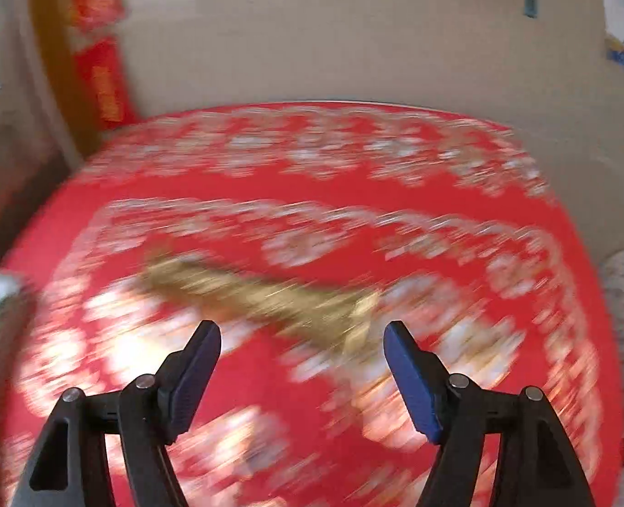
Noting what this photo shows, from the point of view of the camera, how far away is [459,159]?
32.1cm

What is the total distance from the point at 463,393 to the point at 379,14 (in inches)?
20.22

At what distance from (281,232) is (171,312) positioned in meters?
0.118

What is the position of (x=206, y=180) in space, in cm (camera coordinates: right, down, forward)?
(-12.7, -8.9, 31.5)

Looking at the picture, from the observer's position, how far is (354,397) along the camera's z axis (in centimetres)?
15.8

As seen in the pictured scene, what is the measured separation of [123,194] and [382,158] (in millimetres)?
346

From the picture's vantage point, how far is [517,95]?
36.9 cm

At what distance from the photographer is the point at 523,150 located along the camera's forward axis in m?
0.343

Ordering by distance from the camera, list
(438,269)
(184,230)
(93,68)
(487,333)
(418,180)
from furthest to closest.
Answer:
1. (93,68)
2. (418,180)
3. (184,230)
4. (438,269)
5. (487,333)

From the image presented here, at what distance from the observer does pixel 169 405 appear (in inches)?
2.48

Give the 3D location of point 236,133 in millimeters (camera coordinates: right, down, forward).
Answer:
(-115, -183, 392)

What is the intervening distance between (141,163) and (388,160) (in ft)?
1.195

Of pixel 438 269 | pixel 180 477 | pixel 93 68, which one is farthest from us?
pixel 93 68

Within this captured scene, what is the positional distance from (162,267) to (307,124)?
29.4 centimetres

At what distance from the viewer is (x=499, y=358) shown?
16.1cm

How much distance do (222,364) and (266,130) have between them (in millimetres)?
338

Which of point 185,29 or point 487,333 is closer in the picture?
point 487,333

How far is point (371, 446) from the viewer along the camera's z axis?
137 mm

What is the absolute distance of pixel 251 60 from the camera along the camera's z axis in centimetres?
42.2

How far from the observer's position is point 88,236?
269 millimetres

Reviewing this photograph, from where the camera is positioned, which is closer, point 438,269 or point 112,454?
point 112,454

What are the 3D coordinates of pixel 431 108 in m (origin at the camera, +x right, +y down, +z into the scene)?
(0.223, -0.264, 0.435)

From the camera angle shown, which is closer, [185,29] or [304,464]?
[304,464]
